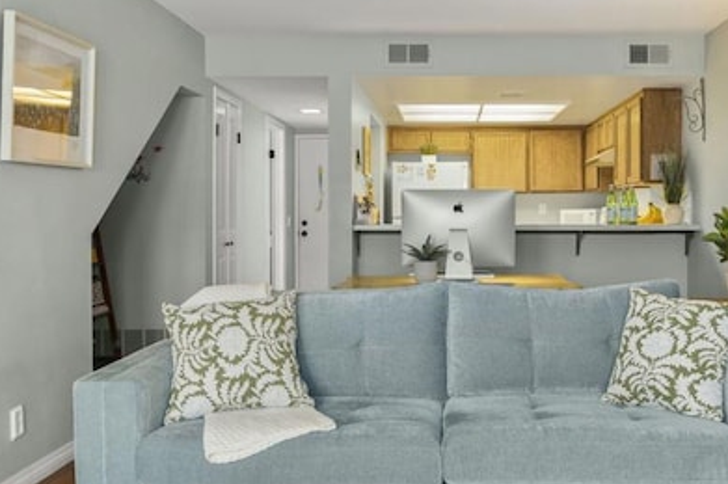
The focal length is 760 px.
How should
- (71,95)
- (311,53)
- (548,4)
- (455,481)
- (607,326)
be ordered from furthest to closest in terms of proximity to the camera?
(311,53), (548,4), (71,95), (607,326), (455,481)

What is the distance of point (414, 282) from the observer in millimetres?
4378

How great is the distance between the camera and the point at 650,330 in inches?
106

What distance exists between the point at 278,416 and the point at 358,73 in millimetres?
3604

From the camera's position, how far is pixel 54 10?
3.65 meters

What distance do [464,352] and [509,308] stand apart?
9.9 inches

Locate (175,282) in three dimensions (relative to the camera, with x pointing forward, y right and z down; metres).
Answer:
(5.88, -1.38, 0.29)

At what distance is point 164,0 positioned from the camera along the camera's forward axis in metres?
4.77

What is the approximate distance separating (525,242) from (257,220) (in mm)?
2861

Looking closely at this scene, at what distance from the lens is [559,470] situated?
2.31 m

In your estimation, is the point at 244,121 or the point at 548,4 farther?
the point at 244,121

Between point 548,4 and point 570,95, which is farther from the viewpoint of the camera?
point 570,95

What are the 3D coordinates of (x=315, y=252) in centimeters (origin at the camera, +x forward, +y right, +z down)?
(944, -57, 12)

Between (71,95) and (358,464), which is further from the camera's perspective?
(71,95)

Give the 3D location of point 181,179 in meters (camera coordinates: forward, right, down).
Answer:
(5.88, -1.35, -0.47)

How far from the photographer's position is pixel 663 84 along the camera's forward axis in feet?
18.4

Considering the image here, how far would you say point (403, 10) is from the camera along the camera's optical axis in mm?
4796

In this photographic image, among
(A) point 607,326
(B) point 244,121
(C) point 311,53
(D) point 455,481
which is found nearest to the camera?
(D) point 455,481

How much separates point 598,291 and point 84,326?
8.35 feet

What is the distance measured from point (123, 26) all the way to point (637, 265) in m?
4.01

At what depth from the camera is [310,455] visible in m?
2.38

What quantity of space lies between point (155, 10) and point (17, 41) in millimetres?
1626

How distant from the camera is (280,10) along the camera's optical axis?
16.1 feet
